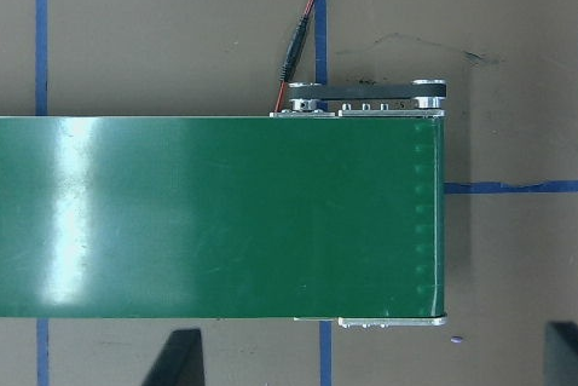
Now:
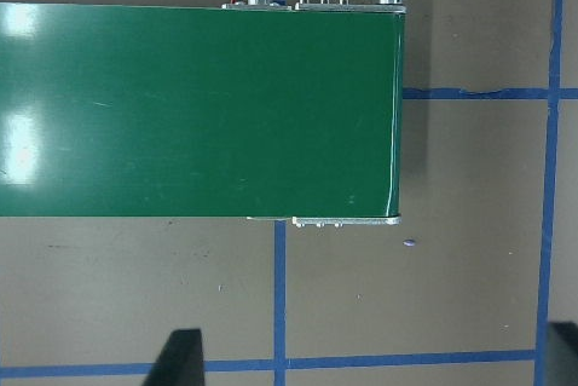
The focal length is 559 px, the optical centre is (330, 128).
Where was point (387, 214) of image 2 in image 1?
[433, 315]
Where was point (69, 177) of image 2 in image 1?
[124, 280]
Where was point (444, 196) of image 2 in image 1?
[489, 291]
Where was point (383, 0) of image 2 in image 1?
[422, 105]
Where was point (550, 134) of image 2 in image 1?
out of view
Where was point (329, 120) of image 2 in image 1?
[372, 221]
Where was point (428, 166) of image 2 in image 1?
[472, 261]
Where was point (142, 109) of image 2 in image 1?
[193, 214]
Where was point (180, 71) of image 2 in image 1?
[230, 177]
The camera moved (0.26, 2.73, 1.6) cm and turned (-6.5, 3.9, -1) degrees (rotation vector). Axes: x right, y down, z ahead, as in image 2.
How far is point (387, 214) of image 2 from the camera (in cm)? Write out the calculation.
In image 1: (433, 315)
Lens distortion: small
Corrected for the turn = (433, 315) rotated by (6.5, -3.9, 1) degrees = (389, 247)
Disparity in y = 247 − 214 = 33 px
Pixels from centre = 247 − 128 = 119 px
Depth = (focal length × move down − pixels from centre × move ahead) / disparity = (559 × 2.73 − 119 × 1.6) / 33 = (1526.07 − 190.4) / 33 = 1335.67 / 33 = 40.5 cm
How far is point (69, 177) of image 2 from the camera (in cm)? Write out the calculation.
In image 1: (124, 280)
Lens distortion: small
Corrected for the turn = (124, 280) rotated by (6.5, -3.9, 1) degrees = (83, 213)
Disparity in y = 213 − 177 = 36 px
Pixels from centre = 213 − 128 = 85 px
Depth = (focal length × move down − pixels from centre × move ahead) / disparity = (559 × 2.73 − 85 × 1.6) / 36 = (1526.07 − 136) / 36 = 1390.07 / 36 = 38.6 cm
